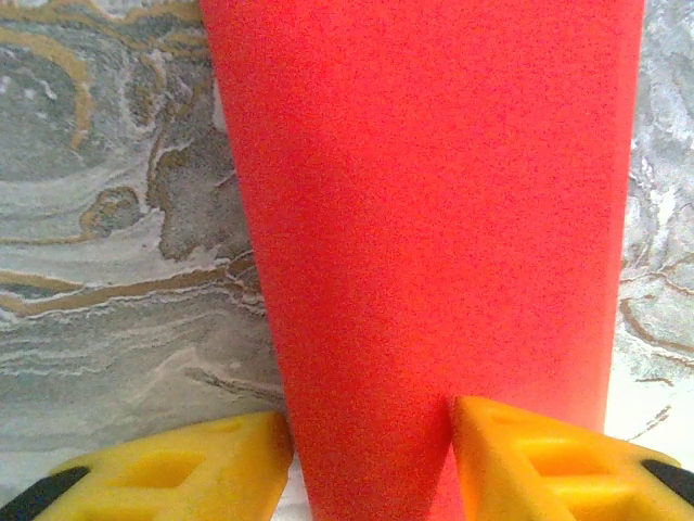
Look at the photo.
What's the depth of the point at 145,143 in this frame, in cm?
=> 6.8
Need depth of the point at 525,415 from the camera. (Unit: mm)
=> 79
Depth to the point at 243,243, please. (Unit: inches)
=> 3.0
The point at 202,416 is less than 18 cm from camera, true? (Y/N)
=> Y
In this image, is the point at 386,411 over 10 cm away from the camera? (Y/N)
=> N
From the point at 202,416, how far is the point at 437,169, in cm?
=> 6.5
